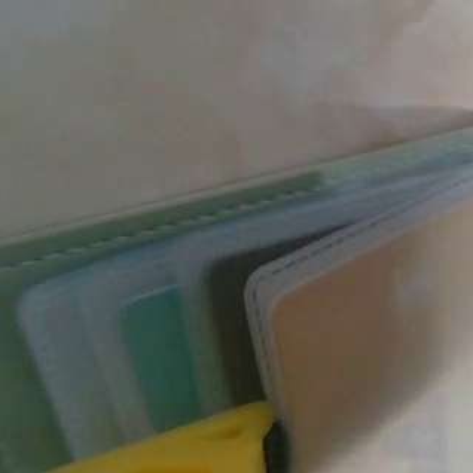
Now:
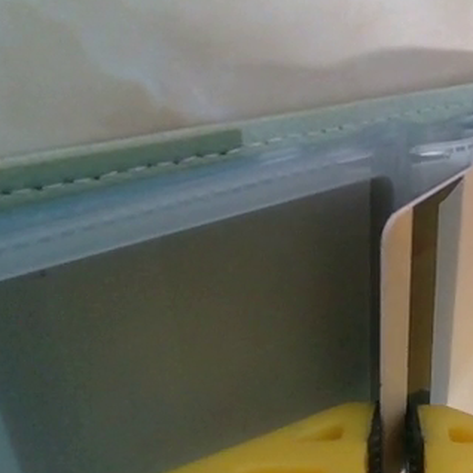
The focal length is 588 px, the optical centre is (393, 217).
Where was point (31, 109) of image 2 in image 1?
[329, 133]
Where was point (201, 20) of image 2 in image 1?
[433, 79]
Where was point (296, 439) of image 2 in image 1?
on the gripper
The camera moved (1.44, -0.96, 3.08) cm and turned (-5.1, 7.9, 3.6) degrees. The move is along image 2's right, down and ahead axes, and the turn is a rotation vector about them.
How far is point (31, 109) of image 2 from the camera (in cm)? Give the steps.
Match in image 1: (329, 133)
Lens distortion: small
Without the rotation = (329, 133) rotated by (5.1, -7.9, -3.6) degrees = (236, 83)
Parallax in x = 236 - 31 = 205 px
Pixels from centre = 236 - 393 = -157 px
Depth = (focal length × move right - pixels from centre × move ahead) / parallax = (588 × 1.44 - (-157) × 3.08) / 205 = (846.72 - (-483.56)) / 205 = 1330.28 / 205 = 6.5 cm
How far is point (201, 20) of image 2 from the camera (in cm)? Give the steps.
Match in image 1: (433, 79)
Lens distortion: small
Without the rotation = (433, 79) rotated by (5.1, -7.9, -3.6) degrees = (341, 22)
Parallax in x = 341 - 201 = 140 px
Pixels from centre = 341 - 393 = -52 px
Depth = (focal length × move right - pixels from centre × move ahead) / parallax = (588 × 1.44 - (-52) × 3.08) / 140 = (846.72 - (-160.16)) / 140 = 1006.88 / 140 = 7.2 cm
